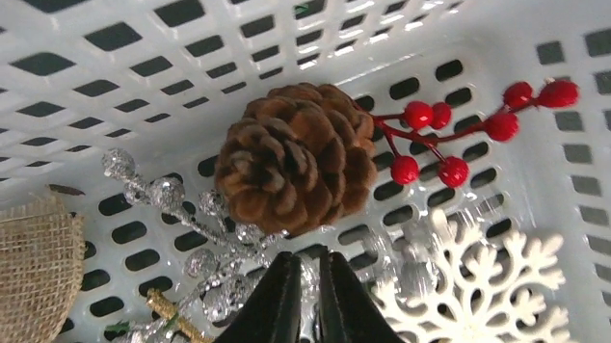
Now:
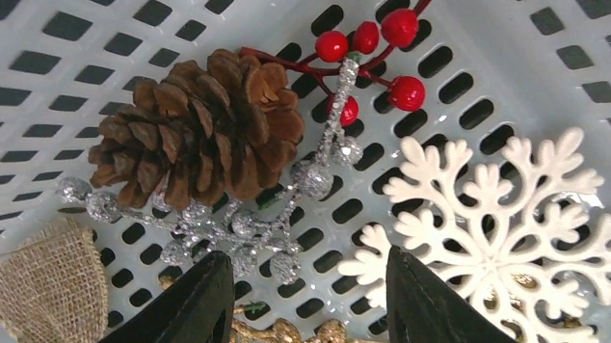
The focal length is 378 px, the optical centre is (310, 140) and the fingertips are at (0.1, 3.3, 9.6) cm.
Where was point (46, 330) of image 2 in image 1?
out of view
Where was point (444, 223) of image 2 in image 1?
[444, 288]
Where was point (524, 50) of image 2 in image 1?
[545, 166]
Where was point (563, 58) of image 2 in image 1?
[574, 182]
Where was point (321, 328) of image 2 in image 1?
out of view
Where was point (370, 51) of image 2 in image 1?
[438, 128]
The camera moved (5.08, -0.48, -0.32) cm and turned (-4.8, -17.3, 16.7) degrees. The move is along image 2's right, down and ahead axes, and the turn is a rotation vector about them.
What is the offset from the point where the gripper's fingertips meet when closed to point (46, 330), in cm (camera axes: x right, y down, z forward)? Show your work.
Match in image 1: out of view, so can't triangulate
Depth by eye ≈ 12.3 cm
Right of the camera ≈ -8.7 cm
Down from the camera ≈ 6.3 cm
From the fingertips = (right, down, depth) - fingertips = (-8.7, 6.3, 12.3) - (0.1, 3.3, 9.6) = (-8.8, 3.0, 2.7) cm
Between the fingers? no
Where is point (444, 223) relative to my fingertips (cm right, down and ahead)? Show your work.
Match in image 1: (444, 288)
Lens distortion: small
Without the rotation = (444, 288) rotated by (4.8, 17.3, -16.7) degrees = (627, 208)
Parallax in x = 627 - 444 = 183 px
Pixels from centre = 627 - 310 = 317 px
Depth = (focal length · move right - pixels from centre · move ahead) / parallax = (378 · 5.08 - 317 · (-0.32)) / 183 = (1920.24 - (-101.44)) / 183 = 2021.68 / 183 = 11.0 cm
Right of the camera = (x - centre x) · depth / focal length = (444 - 310) · 11.0 / 378 = 3.9 cm
Down from the camera = (y - centre y) · depth / focal length = (223 - 140) · 11.0 / 378 = 2.4 cm
From the fingertips = (right, down, depth) - fingertips = (3.9, 2.4, 11.0) - (0.1, 3.3, 9.6) = (3.8, -0.9, 1.4) cm
Between the fingers? no
